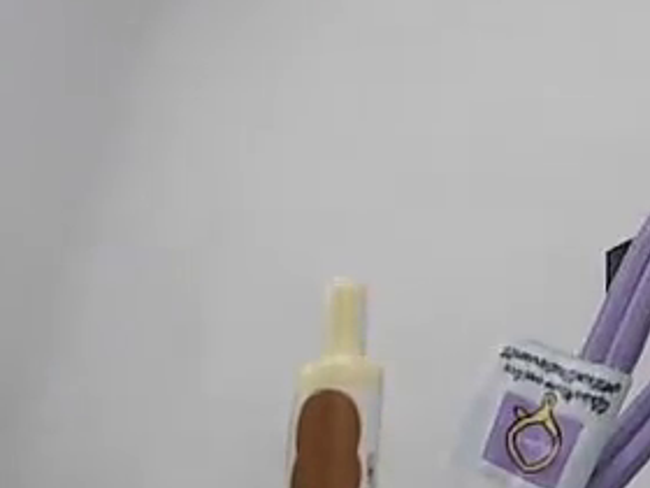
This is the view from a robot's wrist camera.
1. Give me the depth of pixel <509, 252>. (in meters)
1.012 meters
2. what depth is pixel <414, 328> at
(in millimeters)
1080 millimeters
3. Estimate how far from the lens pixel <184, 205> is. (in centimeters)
150.8 centimeters
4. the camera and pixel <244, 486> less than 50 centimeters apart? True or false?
False
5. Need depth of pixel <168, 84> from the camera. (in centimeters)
165.2 centimeters
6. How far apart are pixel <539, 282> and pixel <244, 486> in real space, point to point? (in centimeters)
45.2 centimeters
